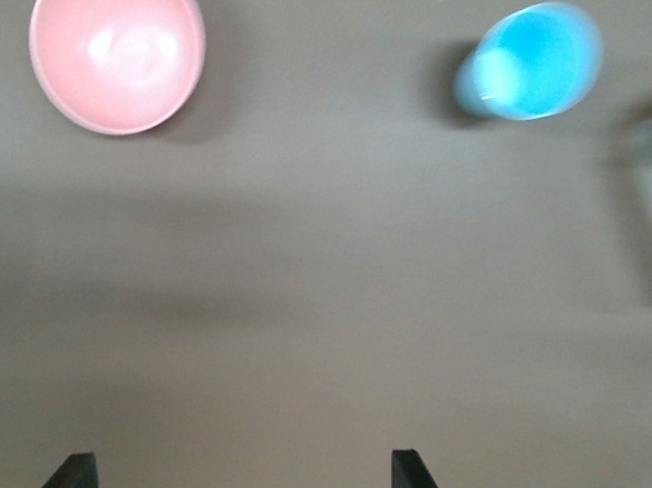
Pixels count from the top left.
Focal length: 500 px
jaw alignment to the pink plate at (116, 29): left by 123 mm and up by 236 mm
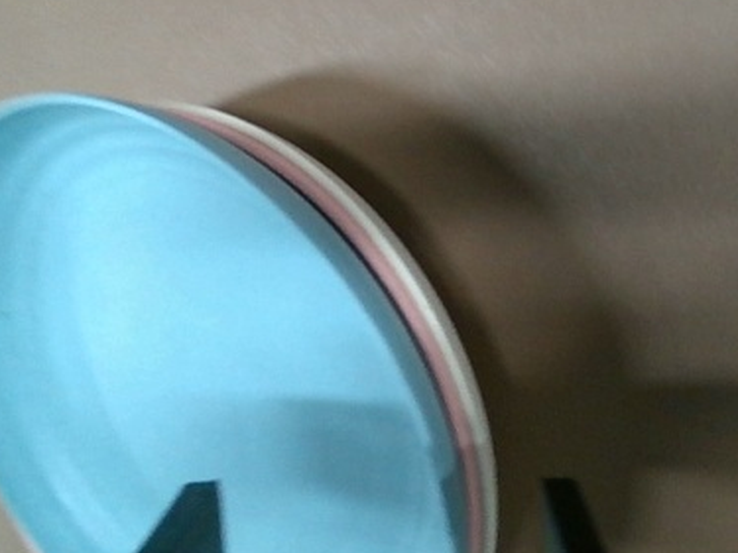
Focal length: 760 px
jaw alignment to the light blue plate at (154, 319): left by 72 mm and up by 25 mm
